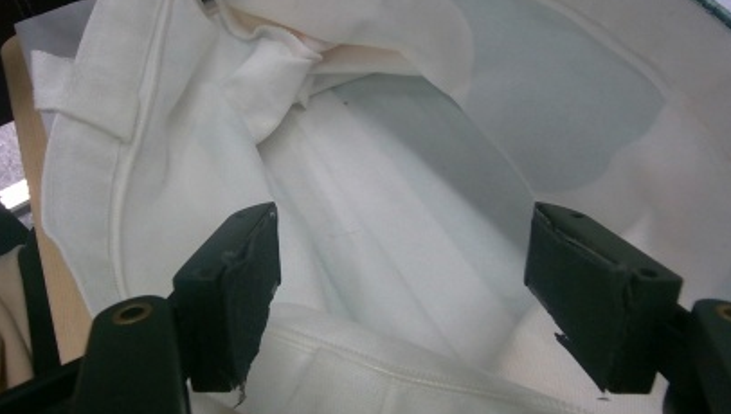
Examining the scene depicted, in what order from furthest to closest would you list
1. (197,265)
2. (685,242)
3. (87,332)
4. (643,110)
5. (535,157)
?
1. (87,332)
2. (535,157)
3. (643,110)
4. (685,242)
5. (197,265)

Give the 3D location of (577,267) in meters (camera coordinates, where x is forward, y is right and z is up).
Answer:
(0.079, 0.043, -0.012)

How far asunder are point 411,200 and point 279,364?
13.9cm

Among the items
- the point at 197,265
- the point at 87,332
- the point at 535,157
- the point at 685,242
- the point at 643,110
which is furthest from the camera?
the point at 87,332

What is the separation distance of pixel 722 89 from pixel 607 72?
0.052 m

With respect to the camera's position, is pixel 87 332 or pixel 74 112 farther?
pixel 87 332

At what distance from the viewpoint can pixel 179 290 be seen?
6.9cm

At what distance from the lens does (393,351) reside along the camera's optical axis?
0.123 meters

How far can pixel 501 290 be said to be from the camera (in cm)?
19.9

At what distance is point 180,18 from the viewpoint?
0.725 ft

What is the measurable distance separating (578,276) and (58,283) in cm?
30.6

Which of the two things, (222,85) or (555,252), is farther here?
(222,85)

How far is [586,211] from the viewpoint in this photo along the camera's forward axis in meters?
0.186

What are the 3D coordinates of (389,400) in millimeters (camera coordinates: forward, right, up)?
(106, 7, -53)

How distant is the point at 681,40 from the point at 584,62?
50 mm

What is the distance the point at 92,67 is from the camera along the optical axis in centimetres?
17.1

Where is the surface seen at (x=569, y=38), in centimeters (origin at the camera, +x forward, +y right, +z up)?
(16.6, 8.8, 7.2)

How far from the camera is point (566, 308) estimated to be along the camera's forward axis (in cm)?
8.3

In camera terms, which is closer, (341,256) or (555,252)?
(555,252)

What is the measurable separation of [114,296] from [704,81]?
20.7 cm

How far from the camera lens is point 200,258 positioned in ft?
0.247

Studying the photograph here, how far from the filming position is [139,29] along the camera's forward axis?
19.5 centimetres

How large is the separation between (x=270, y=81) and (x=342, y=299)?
5.37 inches
